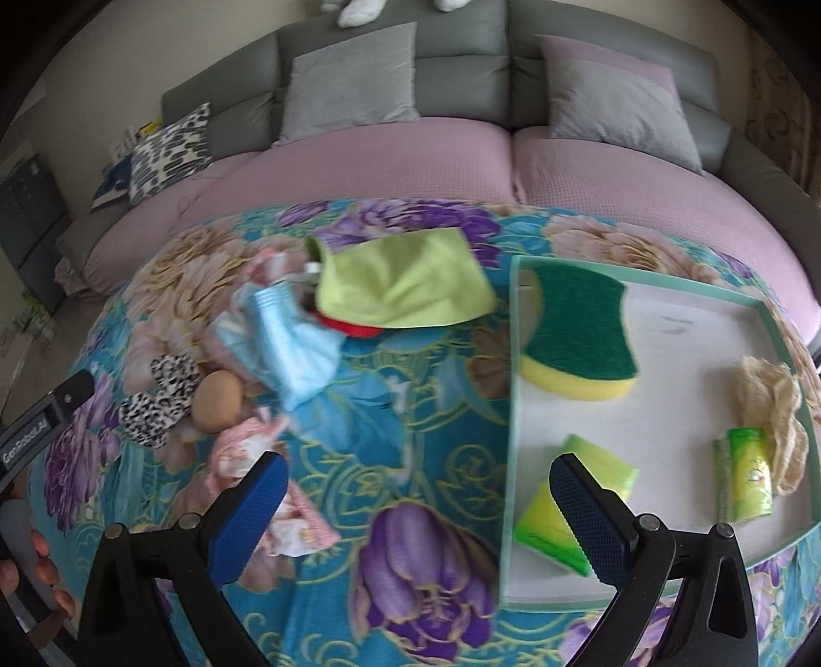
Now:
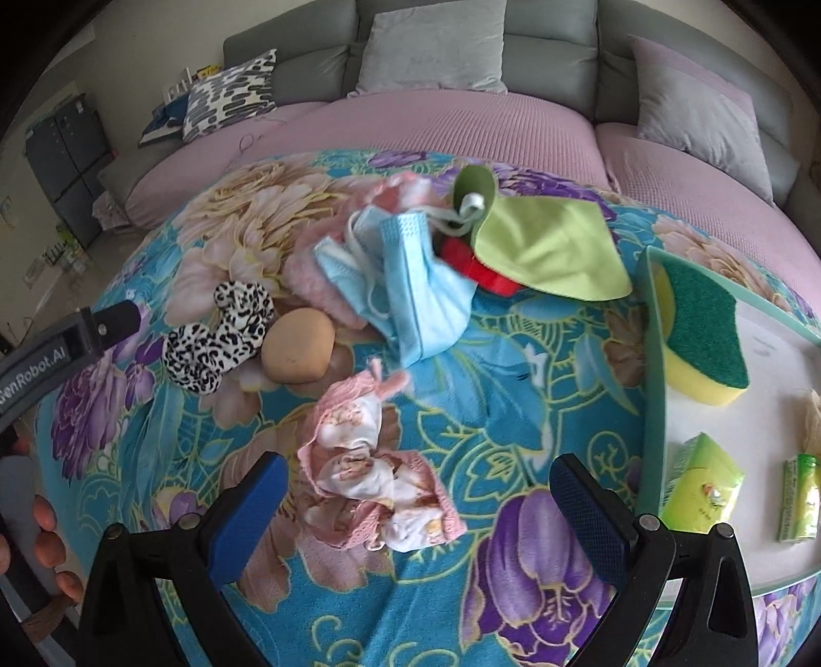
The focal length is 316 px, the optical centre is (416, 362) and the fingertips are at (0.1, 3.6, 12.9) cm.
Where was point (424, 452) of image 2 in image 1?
[309, 477]
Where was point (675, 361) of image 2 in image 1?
[535, 368]
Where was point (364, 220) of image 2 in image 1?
[242, 296]
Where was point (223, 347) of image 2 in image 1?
[162, 409]
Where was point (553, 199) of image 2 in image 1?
[427, 230]
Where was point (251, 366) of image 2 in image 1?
[186, 422]
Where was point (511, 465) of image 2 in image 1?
[378, 483]
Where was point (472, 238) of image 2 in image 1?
[317, 299]
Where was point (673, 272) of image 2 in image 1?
[545, 276]
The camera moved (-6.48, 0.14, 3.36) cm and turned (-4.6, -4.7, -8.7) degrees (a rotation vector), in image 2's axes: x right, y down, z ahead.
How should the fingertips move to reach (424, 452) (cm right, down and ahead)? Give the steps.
Match in image 1: (309, 477)
Lens distortion: too large to triangulate
Depth by eye ≈ 15.6 cm
Right of the camera ≈ 0.4 cm
Down from the camera ≈ 4.6 cm
Offset = (right, down, depth) - fingertips = (0.4, 4.6, 15.6) - (0.1, 3.6, 12.9) = (0.3, 1.0, 2.7) cm
Would the fingertips close on that exact spot? no
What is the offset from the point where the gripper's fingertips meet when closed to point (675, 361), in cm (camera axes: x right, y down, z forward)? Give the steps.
Match in image 1: (535, 368)
Lens distortion: too large to triangulate
Depth by eye ≈ 13.8 cm
Right of the camera ≈ 15.1 cm
Down from the camera ≈ 0.0 cm
Offset = (right, down, depth) - fingertips = (15.1, 0.0, 13.8) - (0.1, 3.6, 12.9) = (15.0, -3.6, 0.9) cm
Would the fingertips close on that exact spot? no
